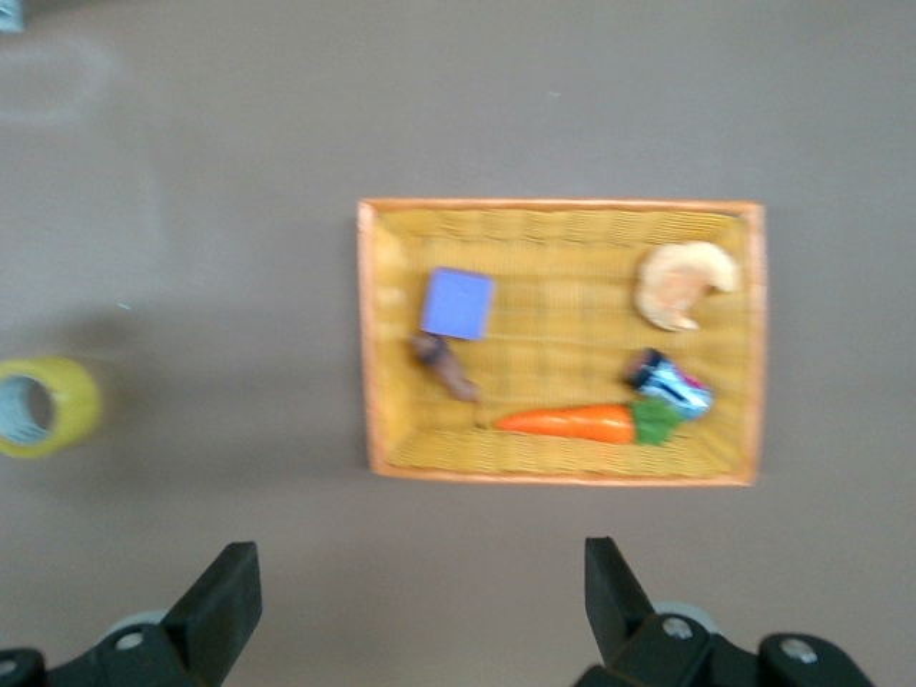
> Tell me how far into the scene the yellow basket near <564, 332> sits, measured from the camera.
57.4 cm
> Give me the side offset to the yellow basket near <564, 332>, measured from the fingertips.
12.1 cm right
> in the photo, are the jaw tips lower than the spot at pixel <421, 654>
no
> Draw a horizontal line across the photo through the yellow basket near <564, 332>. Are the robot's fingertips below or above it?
below
